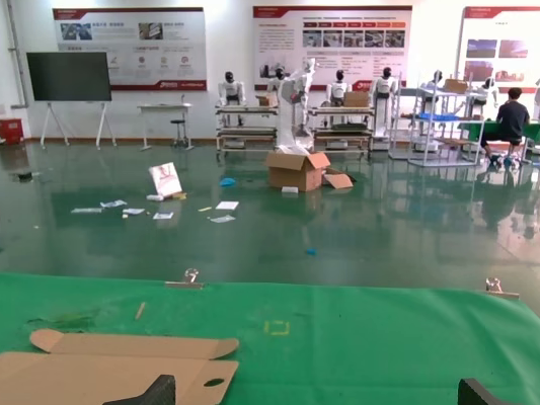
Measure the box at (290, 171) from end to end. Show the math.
Real size ≈ 59.2 cm
Opposite edges: (268, 171), (321, 172)
Size in the image = √((321 − 268)² + (172 − 171)²) = 53 px
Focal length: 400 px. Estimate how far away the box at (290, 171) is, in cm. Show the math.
Depth = focal length × real size / size in the image = 400 × 59.2 / 53 = 446.8 cm
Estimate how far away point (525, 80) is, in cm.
670.0
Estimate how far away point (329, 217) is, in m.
3.743
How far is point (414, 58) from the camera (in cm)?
697.7
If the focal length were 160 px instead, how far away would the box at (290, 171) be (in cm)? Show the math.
Depth = focal length × real size / size in the image = 160 × 59.2 / 53 = 178.7 cm
